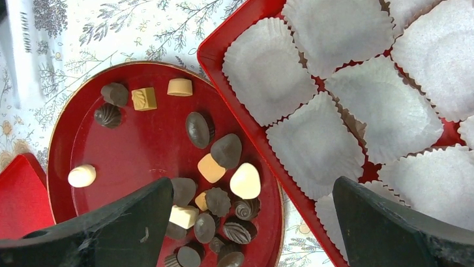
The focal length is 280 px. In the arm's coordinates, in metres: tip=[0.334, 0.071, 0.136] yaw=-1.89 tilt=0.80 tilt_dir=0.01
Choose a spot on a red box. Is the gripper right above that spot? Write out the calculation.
Red box: at (262, 7)
Going straight down, the gripper lands at: (294, 151)
Gap right in the picture ≈ -0.023 m
Gap up in the picture ≈ 0.121 m
Picture right, in the arm's axes = (cos(yaw), sin(yaw)) = (cos(-1.89), sin(-1.89)) = (-0.314, -0.949)
Picture up, in the arm's axes = (-sin(yaw), cos(yaw)) = (0.949, -0.314)
Move = gap right × picture right + gap up × picture up = -0.023 × (-0.314, -0.949) + 0.121 × (0.949, -0.314) = (0.122, -0.016) m
New position = tip + move = (0.334, 0.071) + (0.122, -0.016) = (0.456, 0.055) m
Length of the move = √(0.122² + (-0.016)²) = 0.123 m
Lined up (within 0.02 m)? 0.123 ≥ 0.02, so no
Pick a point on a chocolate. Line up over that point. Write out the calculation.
Chocolate: at (106, 113)
Going straight down, the gripper lands at: (294, 151)
Gap right in the picture ≈ -0.211 m
Gap up in the picture ≈ 0.034 m
Picture right, in the arm's axes = (cos(yaw), sin(yaw)) = (cos(-1.89), sin(-1.89)) = (-0.314, -0.949)
Picture up, in the arm's axes = (-sin(yaw), cos(yaw)) = (0.949, -0.314)
Move = gap right × picture right + gap up × picture up = -0.211 × (-0.314, -0.949) + 0.034 × (0.949, -0.314) = (0.099, 0.190) m
New position = tip + move = (0.334, 0.071) + (0.099, 0.190) = (0.433, 0.261) m
Length of the move = √(0.099² + 0.190²) = 0.214 m
Already lined up (within 0.02 m)? 0.214 ≥ 0.02, so no
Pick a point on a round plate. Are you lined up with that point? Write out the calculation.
Round plate: at (137, 153)
Going straight down, the gripper lands at: (294, 151)
Gap right in the picture ≈ -0.186 m
Gap up in the picture ≈ -0.011 m
Picture right, in the arm's axes = (cos(yaw), sin(yaw)) = (cos(-1.89), sin(-1.89)) = (-0.314, -0.949)
Picture up, in the arm's axes = (-sin(yaw), cos(yaw)) = (0.949, -0.314)
Move = gap right × picture right + gap up × picture up = -0.186 × (-0.314, -0.949) + (-0.011) × (0.949, -0.314) = (0.048, 0.180) m
New position = tip + move = (0.334, 0.071) + (0.048, 0.180) = (0.382, 0.251) m
Length of the move = √(0.048² + 0.180²) = 0.186 m
Lined up (within 0.02 m)? 0.186 ≥ 0.02, so no
